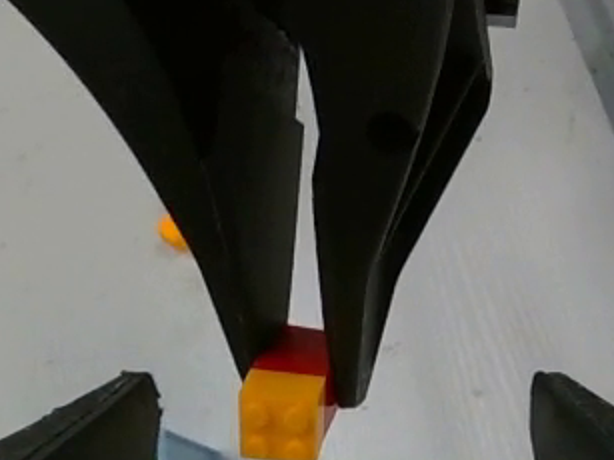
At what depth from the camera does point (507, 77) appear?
46.6 cm

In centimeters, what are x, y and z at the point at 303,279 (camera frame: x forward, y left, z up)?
(44.5, 0.2, -2.8)

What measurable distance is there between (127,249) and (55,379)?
0.086 m

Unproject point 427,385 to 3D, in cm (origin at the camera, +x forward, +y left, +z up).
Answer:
(40.4, -6.3, -8.1)

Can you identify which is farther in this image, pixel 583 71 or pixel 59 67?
pixel 59 67

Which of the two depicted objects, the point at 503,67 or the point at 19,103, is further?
the point at 19,103

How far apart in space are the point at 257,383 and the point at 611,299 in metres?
0.297

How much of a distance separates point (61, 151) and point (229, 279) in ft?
1.315

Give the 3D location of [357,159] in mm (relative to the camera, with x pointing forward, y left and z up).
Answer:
(125, -8, 11)

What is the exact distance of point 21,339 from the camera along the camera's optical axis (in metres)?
0.471

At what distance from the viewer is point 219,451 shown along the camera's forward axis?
1.366 ft

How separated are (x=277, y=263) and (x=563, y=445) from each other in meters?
0.072

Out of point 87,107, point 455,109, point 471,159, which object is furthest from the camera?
point 87,107

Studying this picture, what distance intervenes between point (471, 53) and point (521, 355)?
280 mm

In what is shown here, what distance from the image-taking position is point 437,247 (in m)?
0.433

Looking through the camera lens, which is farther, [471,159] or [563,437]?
[471,159]

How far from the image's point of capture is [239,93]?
14.1cm

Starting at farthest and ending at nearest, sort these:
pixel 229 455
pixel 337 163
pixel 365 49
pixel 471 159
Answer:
pixel 471 159 > pixel 229 455 > pixel 337 163 > pixel 365 49

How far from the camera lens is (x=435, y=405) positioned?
0.399 m

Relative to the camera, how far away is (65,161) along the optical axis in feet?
1.692

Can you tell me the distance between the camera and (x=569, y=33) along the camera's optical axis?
46.8 cm

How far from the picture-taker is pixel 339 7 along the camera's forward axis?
0.101 meters

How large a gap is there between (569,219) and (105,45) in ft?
1.154
